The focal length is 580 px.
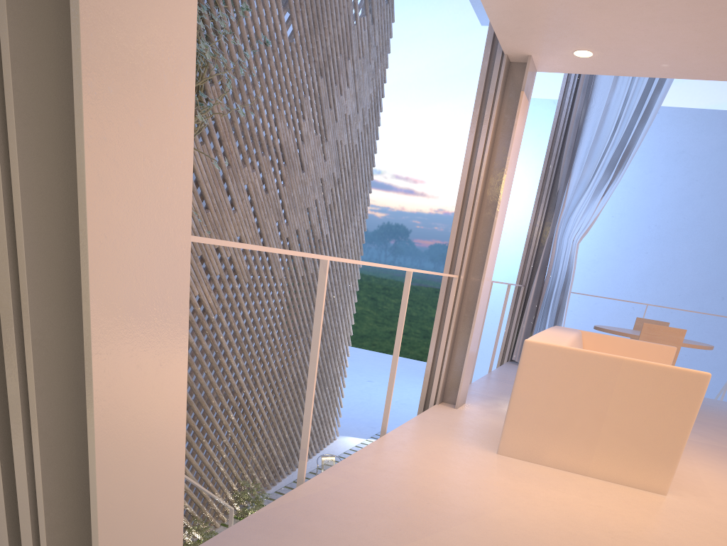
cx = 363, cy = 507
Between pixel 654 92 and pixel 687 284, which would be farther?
pixel 687 284

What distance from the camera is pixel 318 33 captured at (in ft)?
12.6

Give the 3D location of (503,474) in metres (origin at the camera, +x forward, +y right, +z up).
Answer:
(1.63, 0.39, 0.09)

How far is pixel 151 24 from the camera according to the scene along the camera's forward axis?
1.74ft

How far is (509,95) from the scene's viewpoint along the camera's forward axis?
199 centimetres

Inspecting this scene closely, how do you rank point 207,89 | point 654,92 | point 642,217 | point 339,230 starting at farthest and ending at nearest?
point 642,217 → point 339,230 → point 654,92 → point 207,89

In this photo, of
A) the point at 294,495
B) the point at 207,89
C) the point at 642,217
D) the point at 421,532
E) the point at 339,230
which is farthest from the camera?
the point at 642,217

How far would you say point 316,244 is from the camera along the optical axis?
15.3 ft

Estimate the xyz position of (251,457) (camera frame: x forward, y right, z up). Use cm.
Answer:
(445, -85, 39)

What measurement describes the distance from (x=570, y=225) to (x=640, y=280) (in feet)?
20.5

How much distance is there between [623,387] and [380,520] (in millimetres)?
873

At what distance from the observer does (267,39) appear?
325 centimetres

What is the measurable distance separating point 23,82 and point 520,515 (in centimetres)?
115

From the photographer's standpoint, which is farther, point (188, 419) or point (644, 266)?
point (644, 266)

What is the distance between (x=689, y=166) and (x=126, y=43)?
10.1 m

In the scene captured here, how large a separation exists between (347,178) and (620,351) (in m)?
3.52

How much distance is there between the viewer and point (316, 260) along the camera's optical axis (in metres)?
4.73

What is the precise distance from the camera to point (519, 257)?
9385mm

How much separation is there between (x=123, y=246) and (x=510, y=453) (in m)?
1.41

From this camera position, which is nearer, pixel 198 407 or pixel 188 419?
pixel 188 419

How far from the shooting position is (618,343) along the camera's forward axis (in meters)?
2.44

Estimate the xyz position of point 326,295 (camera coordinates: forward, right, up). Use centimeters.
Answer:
(517, -32, 188)

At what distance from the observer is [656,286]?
8.82 meters
